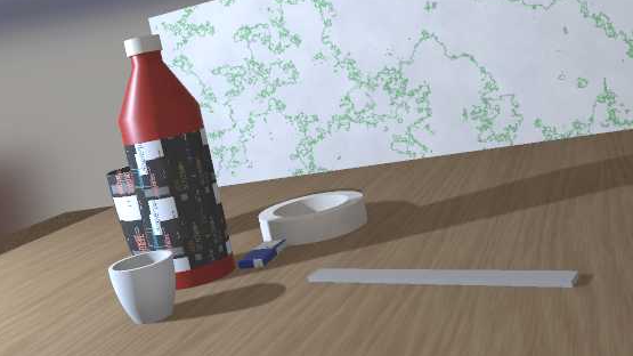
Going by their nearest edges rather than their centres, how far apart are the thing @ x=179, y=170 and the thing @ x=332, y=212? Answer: 5 centimeters
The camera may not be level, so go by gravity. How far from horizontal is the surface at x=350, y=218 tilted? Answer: 90 deg
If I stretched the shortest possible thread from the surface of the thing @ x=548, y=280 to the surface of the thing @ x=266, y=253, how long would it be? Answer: 7 centimeters
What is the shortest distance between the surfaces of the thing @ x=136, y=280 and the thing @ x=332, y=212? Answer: 14 centimeters
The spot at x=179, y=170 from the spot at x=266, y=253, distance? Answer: 11 centimeters
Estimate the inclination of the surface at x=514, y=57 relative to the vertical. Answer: 0 deg
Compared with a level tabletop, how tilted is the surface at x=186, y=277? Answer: 90 deg
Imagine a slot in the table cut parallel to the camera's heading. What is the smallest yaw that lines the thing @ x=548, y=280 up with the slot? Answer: 55 deg
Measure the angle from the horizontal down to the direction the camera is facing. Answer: 9 deg
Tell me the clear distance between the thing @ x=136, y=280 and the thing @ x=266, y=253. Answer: 8 centimeters
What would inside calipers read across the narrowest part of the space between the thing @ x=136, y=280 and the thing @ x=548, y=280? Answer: 10 centimeters
